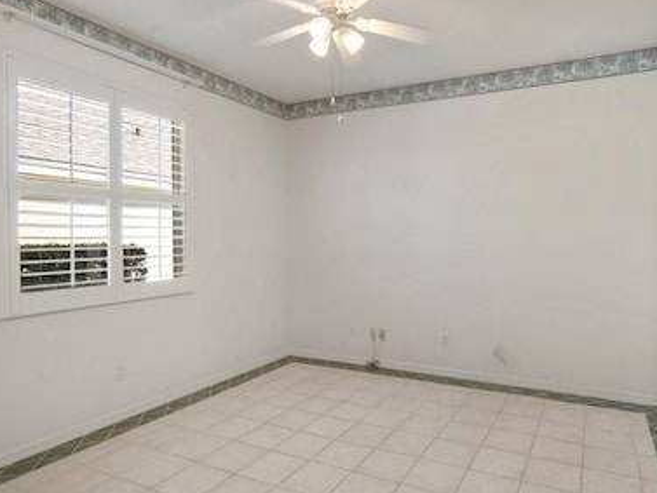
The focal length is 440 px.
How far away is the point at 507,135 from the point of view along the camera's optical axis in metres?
3.83

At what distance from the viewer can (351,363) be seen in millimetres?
4830

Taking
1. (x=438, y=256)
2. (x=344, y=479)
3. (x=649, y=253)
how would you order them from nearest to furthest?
(x=344, y=479)
(x=649, y=253)
(x=438, y=256)

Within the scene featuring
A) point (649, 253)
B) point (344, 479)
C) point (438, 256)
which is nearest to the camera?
point (344, 479)

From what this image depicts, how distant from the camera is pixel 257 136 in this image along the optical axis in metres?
4.86

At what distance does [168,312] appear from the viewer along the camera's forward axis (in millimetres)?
3990

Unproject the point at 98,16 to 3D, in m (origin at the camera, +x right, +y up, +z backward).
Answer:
(-1.55, 1.60, -3.28)

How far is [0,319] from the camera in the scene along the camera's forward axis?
2.99m

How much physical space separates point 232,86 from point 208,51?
75cm

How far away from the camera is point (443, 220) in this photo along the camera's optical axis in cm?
422

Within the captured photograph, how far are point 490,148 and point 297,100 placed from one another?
2.27 meters

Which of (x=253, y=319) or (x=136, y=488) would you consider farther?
(x=253, y=319)

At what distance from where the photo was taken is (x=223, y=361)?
14.7 feet

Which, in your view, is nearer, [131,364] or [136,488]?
[136,488]

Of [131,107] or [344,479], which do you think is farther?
[131,107]

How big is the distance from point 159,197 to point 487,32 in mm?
2924

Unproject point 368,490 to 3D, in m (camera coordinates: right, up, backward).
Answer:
(0.24, -1.36, -2.46)

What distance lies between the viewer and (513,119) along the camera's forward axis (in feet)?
12.5

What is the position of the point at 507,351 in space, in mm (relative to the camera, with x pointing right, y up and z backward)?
(1690, -972, -3893)

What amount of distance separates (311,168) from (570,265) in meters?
2.95

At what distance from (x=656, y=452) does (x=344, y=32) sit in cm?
327

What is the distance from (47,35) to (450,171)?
10.7 feet

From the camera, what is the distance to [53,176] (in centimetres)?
320
